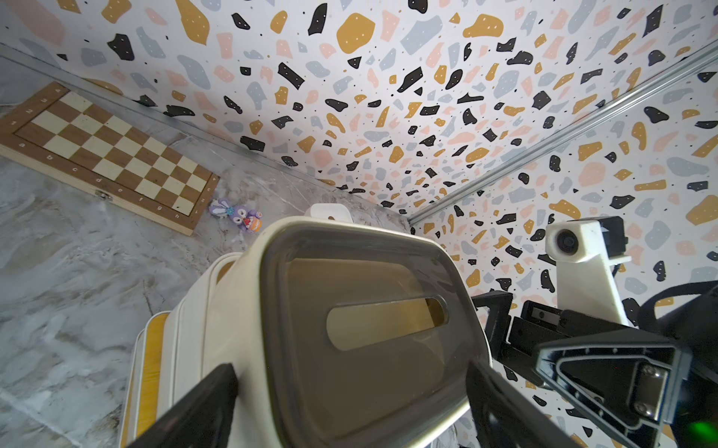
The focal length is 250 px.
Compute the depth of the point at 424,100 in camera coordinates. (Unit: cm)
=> 56.7 cm
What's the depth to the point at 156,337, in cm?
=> 21.8 cm
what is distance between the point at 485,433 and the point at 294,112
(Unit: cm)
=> 58.8 cm
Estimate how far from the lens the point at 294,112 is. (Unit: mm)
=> 551 mm
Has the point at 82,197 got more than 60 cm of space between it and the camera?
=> no
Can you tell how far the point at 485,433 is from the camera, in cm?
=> 8.3 cm
